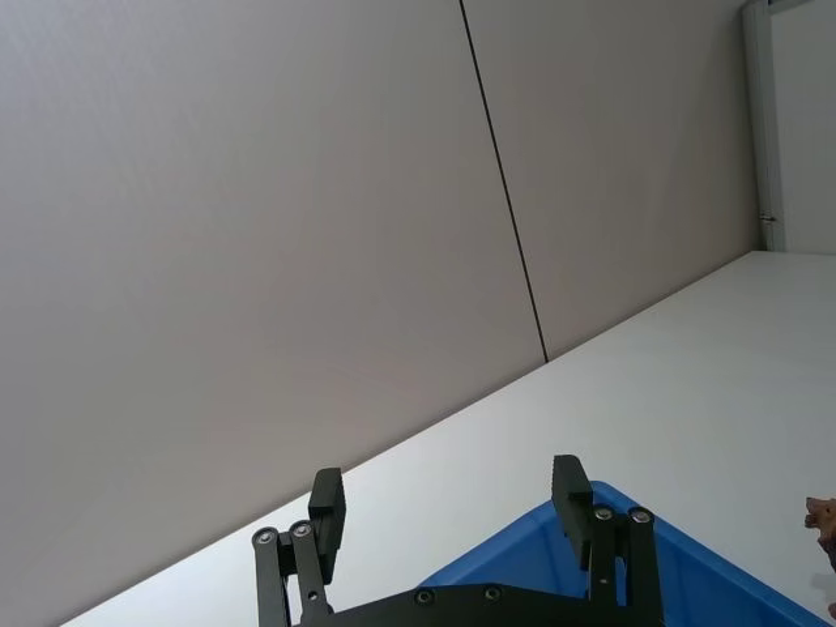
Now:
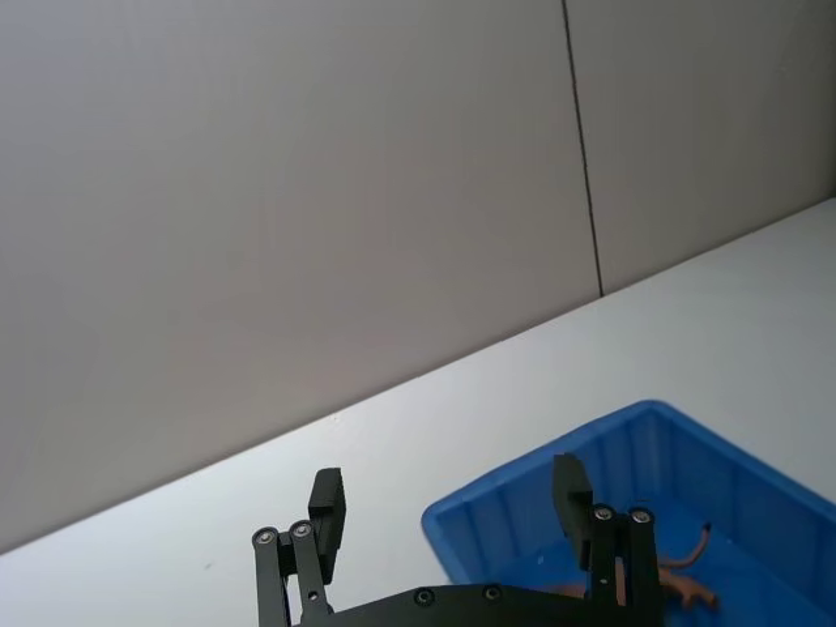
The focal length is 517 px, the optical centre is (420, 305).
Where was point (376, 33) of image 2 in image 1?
[300, 129]
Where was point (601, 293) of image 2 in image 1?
[546, 358]
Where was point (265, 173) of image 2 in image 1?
[193, 270]
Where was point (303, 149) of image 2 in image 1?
[232, 244]
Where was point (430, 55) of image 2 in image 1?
[355, 147]
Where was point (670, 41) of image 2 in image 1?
[582, 121]
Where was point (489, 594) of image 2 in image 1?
on the gripper
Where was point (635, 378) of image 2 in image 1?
[581, 449]
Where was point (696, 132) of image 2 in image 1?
[617, 201]
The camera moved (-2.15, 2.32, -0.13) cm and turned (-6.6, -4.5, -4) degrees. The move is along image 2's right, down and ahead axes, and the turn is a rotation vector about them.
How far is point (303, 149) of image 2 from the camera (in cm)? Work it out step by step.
In image 1: (232, 244)
Lens distortion: small
Corrected for the turn = (232, 244) rotated by (6.6, 4.5, 4) degrees = (280, 173)
Shift in y = 173 - 149 = 24 px
Pixels from centre = 173 - 305 = -132 px
Depth = (focal length · move down - pixels from centre · move ahead) / shift = (517 · 2.32 - (-132) · (-0.13)) / 24 = (1199.44 - 17.16) / 24 = 1182.28 / 24 = 49.3 cm
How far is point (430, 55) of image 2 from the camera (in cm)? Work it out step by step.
In image 1: (355, 147)
Lens distortion: small
Corrected for the turn = (355, 147) rotated by (6.6, 4.5, 4) degrees = (408, 77)
Shift in x = 408 - 430 = -22 px
Pixels from centre = 408 - 420 = -12 px
Depth = (focal length · move right - pixels from centre · move ahead) / shift = (517 · (-2.15) - (-12) · (-0.13)) / (-22) = (-1111.55 - 1.56) / (-22) = -1113.11 / (-22) = 50.6 cm
